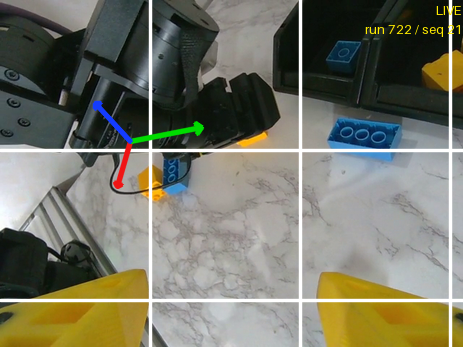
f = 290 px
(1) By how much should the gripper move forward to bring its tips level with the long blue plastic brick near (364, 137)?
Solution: It's 8.5 in.
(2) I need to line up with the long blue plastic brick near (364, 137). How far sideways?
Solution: 5.3 in to the right to line up with the long blue plastic brick near (364, 137).
